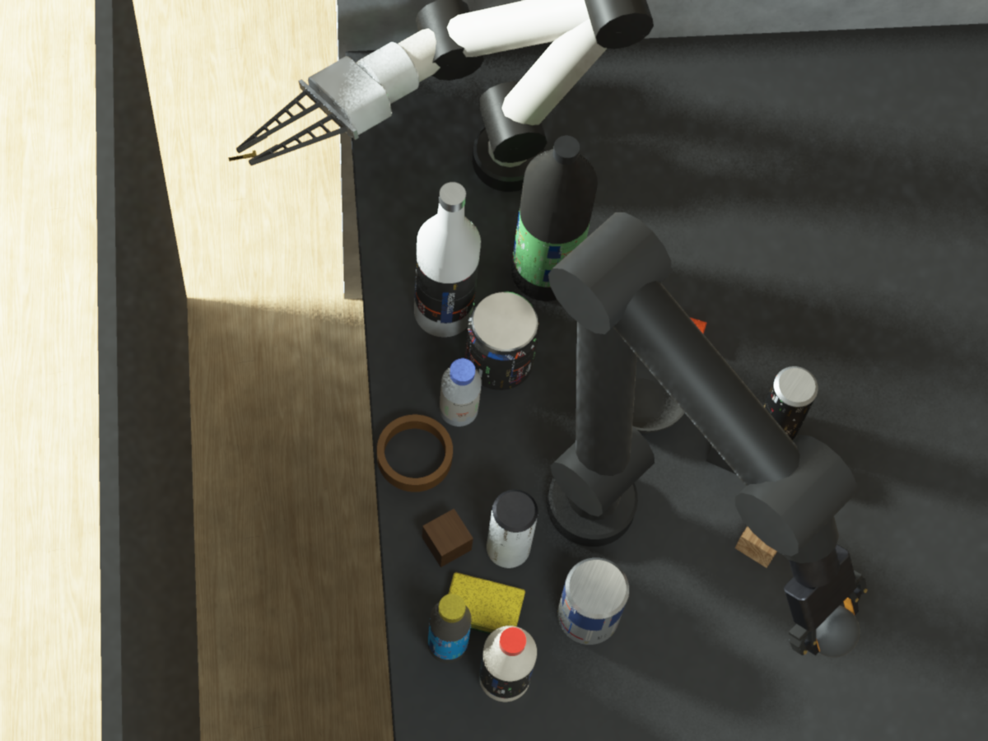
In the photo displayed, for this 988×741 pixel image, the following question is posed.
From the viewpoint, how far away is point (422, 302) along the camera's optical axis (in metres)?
2.472

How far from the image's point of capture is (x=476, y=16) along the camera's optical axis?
2498mm

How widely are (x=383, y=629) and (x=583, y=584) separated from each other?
2.998ft

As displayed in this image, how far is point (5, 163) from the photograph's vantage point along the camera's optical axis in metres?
3.456

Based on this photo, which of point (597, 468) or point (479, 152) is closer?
point (597, 468)

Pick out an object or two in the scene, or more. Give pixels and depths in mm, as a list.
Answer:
- block (447, 538): 2377 mm
- bottle (552, 215): 2360 mm

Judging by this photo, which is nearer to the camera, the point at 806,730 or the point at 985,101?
the point at 806,730

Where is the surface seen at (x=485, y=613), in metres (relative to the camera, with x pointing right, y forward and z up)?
(-0.010, 2.358, -0.288)

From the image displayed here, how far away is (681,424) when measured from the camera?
8.210 feet

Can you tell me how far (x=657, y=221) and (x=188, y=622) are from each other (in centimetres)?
93.8

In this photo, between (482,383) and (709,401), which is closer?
(709,401)

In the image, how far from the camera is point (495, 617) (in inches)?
92.79

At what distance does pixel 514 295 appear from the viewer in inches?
95.90

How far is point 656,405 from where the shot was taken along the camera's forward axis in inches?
98.70

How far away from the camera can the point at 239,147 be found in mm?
2473

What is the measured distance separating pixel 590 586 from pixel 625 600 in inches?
1.68

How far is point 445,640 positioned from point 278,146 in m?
0.653

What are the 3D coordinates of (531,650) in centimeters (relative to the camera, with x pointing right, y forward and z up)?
(4.2, 224.9, -31.7)
